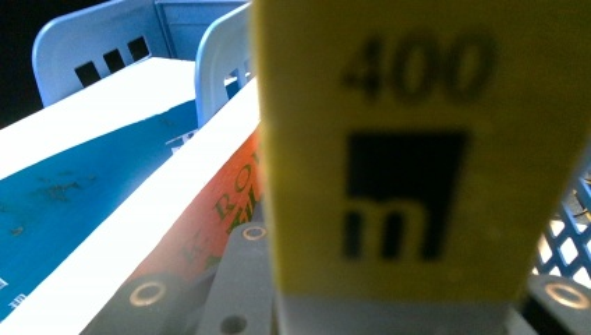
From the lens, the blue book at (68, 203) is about 4.7 in away.
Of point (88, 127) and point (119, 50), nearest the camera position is point (88, 127).
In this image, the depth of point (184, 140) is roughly 5.8 in.
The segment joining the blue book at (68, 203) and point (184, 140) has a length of 2.1 in.
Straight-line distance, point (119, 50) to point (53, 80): 1.6 in.
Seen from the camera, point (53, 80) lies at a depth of 5.5 in.
